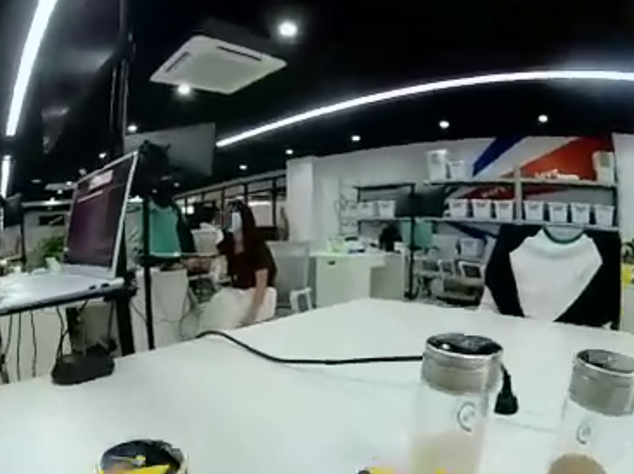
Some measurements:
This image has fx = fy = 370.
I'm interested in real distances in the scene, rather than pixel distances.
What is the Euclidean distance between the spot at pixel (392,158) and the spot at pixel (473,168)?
It's about 1.26 meters.
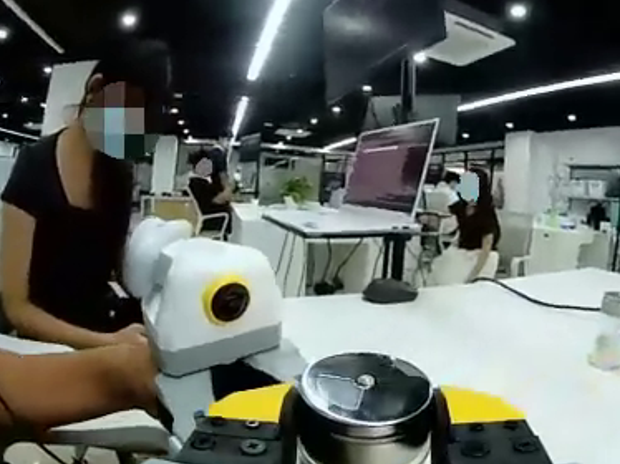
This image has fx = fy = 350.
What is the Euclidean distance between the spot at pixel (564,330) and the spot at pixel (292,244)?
It's about 1.72 meters.
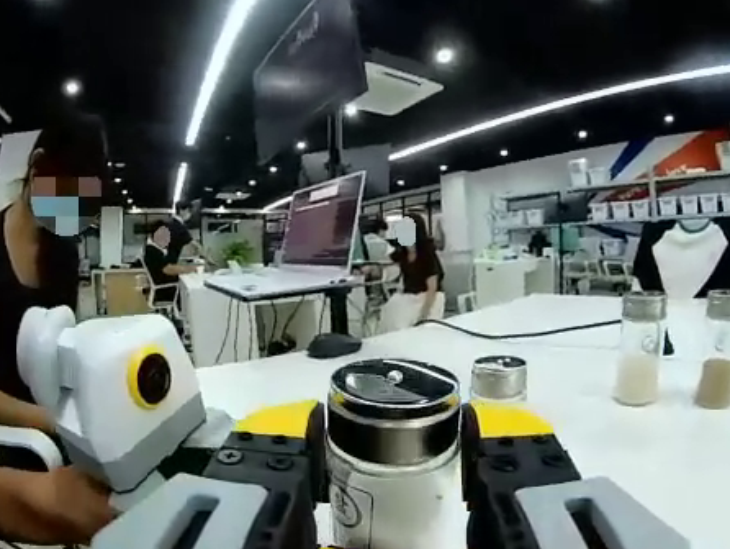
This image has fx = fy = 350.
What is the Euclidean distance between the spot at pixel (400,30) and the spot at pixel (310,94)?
It's about 2.43 meters.
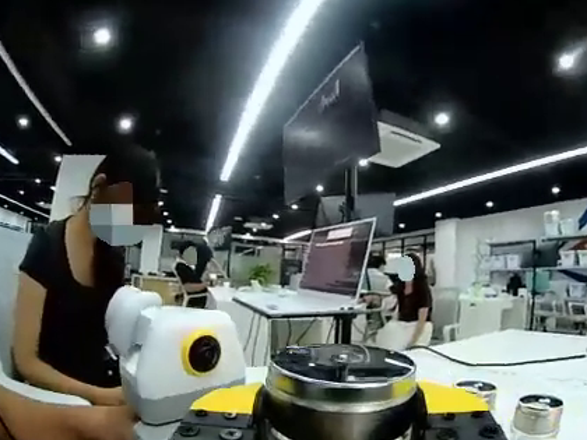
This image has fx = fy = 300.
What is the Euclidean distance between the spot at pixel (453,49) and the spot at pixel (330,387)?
It's about 2.75 meters.
